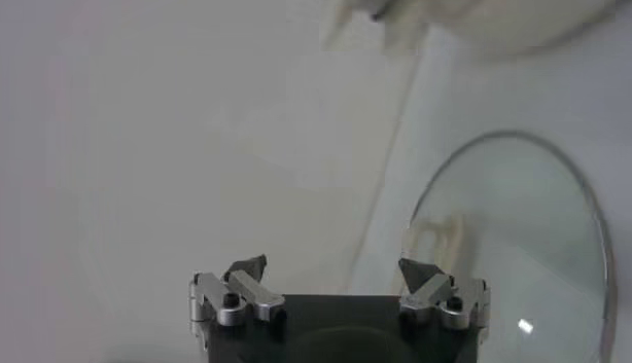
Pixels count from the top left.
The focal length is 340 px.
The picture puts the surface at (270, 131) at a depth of 60 centimetres.
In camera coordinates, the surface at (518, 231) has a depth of 27 centimetres.
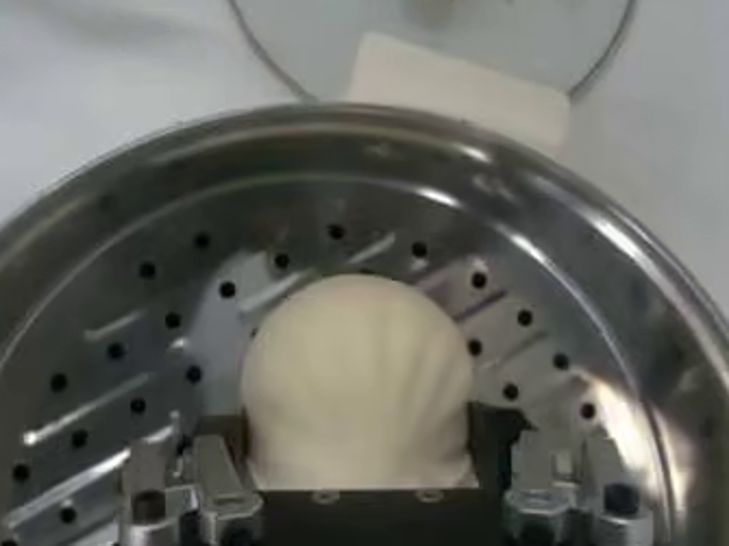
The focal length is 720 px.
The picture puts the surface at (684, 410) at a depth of 26 centimetres.
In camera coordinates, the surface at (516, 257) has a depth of 29 centimetres.
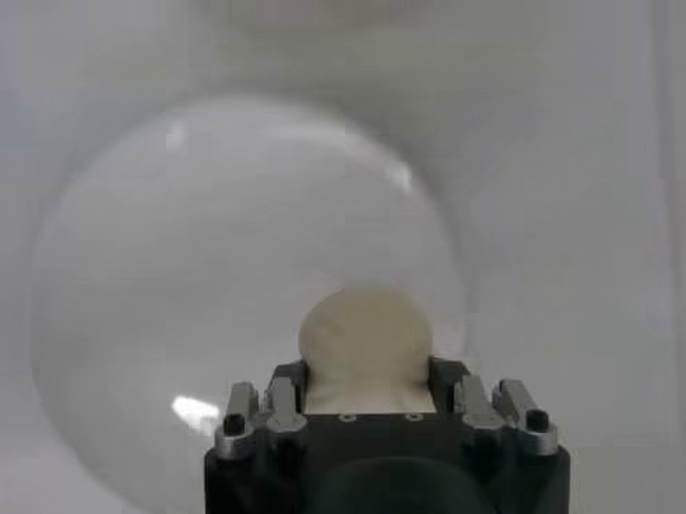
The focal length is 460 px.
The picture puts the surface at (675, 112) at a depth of 42 centimetres.
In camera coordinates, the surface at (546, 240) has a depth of 40 centimetres.
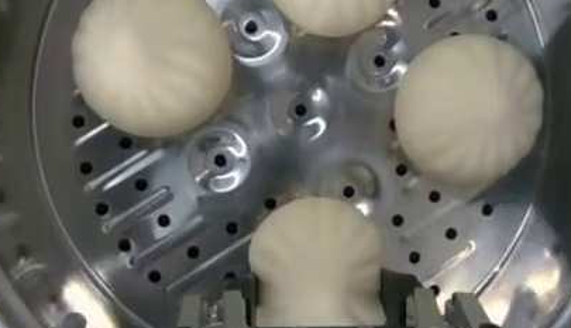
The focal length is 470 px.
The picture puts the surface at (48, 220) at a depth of 24 centimetres.
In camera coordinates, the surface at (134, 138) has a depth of 25 centimetres.
